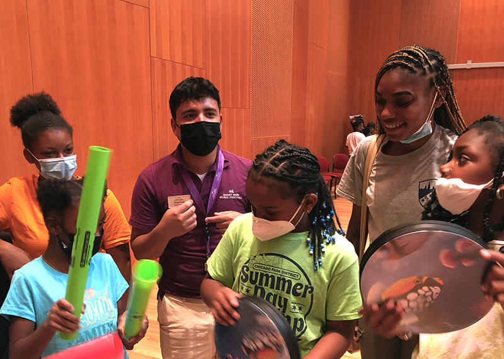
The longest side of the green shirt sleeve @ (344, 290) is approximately 17 cm.
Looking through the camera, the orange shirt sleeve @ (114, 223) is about 169 cm away.
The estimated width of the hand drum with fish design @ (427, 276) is 32 cm.
